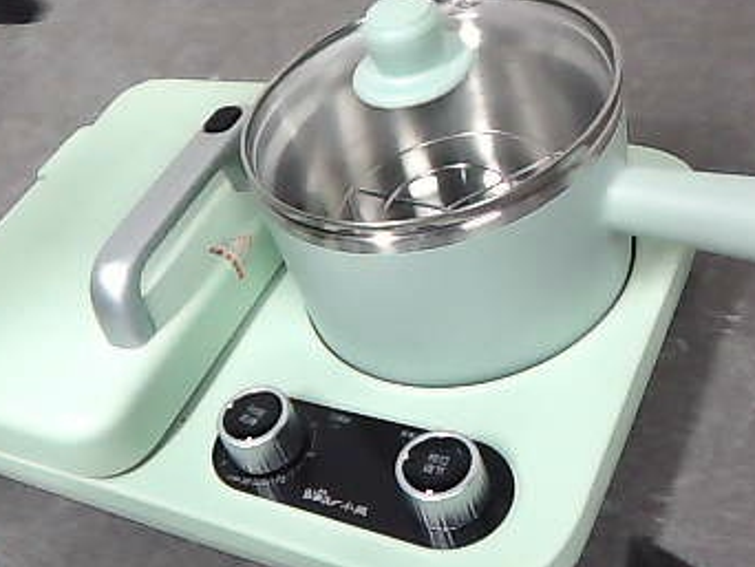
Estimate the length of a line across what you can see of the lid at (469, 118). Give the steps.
True size ≈ 15.7 cm
Opposite edges: (245, 126), (622, 113)
Size in the image = √((622 − 245)² + (126 − 113)²) = 377 px
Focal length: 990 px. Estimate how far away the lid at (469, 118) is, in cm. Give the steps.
Depth = focal length × true size ÷ size in the image = 990 × 15.7 ÷ 377 = 41.2 cm
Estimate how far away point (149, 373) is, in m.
0.441
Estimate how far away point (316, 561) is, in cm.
39.1
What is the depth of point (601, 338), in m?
0.412
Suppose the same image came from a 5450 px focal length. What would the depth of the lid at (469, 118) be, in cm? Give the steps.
Depth = focal length × true size ÷ size in the image = 5450 × 15.7 ÷ 377 = 227.0 cm
